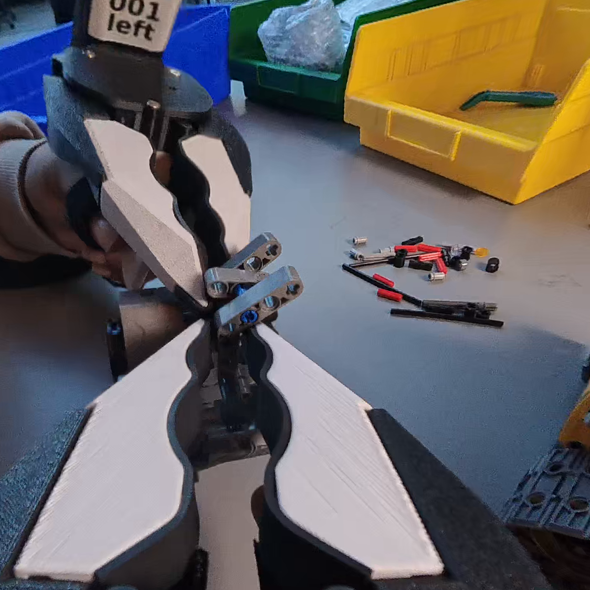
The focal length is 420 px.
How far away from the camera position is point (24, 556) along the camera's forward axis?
0.174ft

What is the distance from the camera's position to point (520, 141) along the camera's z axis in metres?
0.364

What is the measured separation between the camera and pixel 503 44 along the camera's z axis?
581 millimetres

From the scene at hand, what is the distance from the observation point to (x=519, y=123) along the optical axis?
0.536 meters

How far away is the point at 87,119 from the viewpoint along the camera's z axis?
0.182 meters

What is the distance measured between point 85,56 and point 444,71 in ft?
1.433

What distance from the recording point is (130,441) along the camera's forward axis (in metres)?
0.077

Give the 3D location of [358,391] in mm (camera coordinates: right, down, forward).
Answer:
(32, 56, 233)

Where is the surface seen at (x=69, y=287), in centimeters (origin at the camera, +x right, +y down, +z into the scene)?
(-17.8, -0.3, 31.3)

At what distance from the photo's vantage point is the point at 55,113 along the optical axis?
6.98 inches

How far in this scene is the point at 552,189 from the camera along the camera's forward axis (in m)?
0.415

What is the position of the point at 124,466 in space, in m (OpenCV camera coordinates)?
(-0.033, 0.033, 0.071)

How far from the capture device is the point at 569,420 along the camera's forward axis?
0.151 meters
